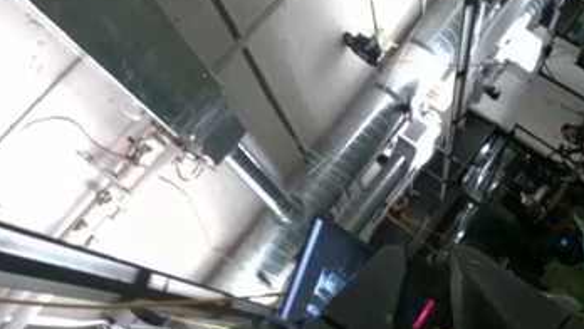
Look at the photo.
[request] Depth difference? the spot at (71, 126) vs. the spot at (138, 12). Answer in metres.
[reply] 0.66 m
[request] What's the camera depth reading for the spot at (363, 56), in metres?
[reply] 4.40 m
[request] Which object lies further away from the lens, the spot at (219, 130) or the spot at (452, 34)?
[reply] The spot at (452, 34)
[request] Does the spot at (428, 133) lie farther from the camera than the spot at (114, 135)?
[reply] Yes
